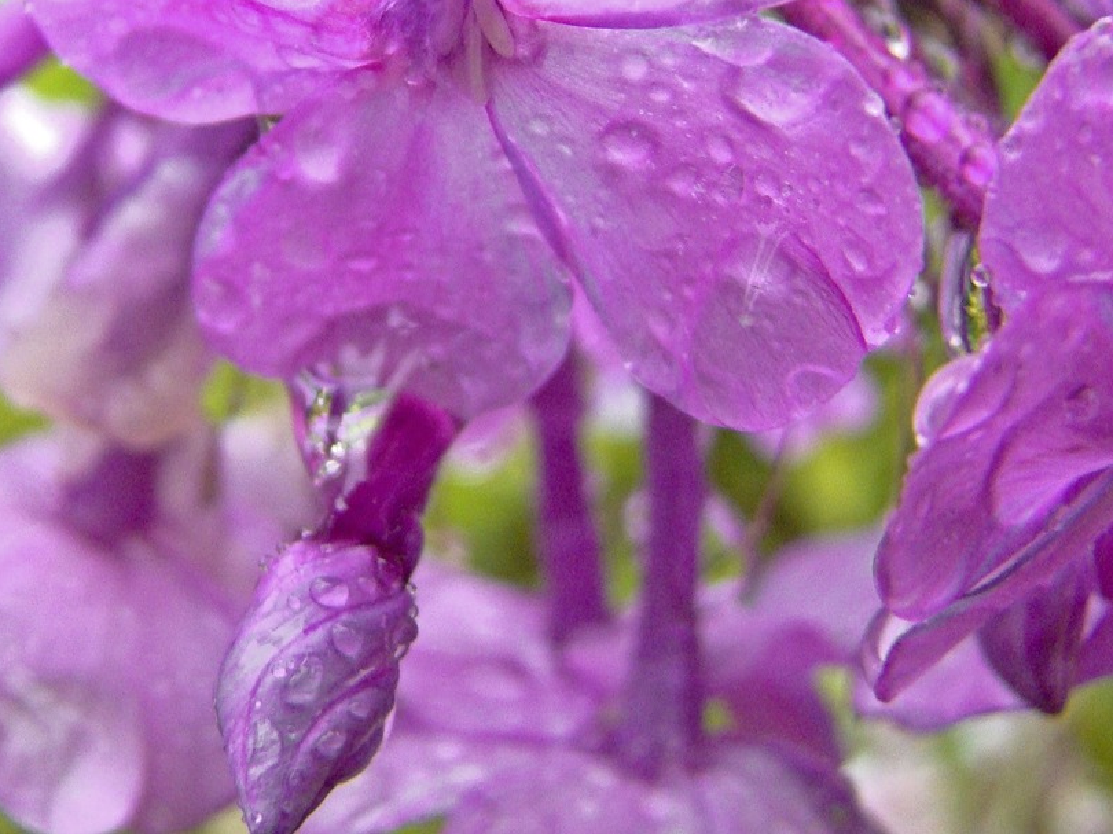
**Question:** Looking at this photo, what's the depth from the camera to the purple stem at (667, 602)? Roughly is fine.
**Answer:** 9 centimeters.

